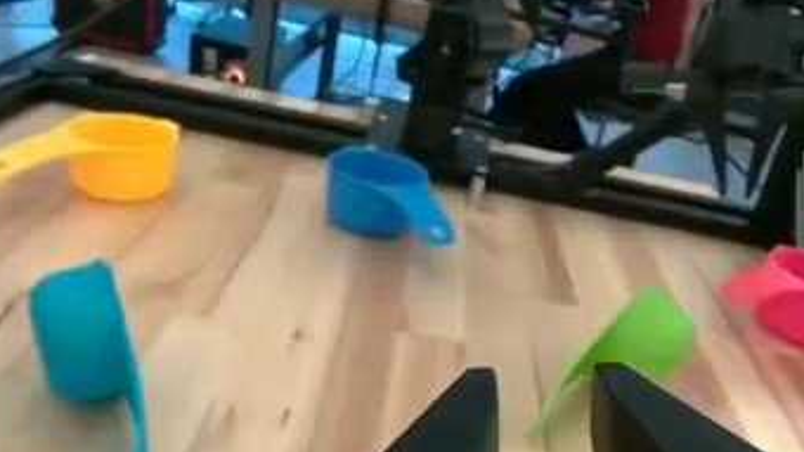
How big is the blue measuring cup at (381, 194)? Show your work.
Actual span ~ 8.7 cm
Edge pixels: (330, 188), (438, 201)
Span in pixels = sqrt((438 - 330)**2 + (201 - 188)**2) = 109 px
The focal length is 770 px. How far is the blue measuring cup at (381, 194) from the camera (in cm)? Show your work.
Distance from the camera = focal length * actual span / span in pixels = 770 * 8.7 / 109 = 61.5 cm
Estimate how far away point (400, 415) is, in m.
0.412
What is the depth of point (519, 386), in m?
0.465
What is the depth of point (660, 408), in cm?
8.9
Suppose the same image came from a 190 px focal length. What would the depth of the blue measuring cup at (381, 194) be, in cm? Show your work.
Distance from the camera = focal length * actual span / span in pixels = 190 * 8.7 / 109 = 15.2 cm
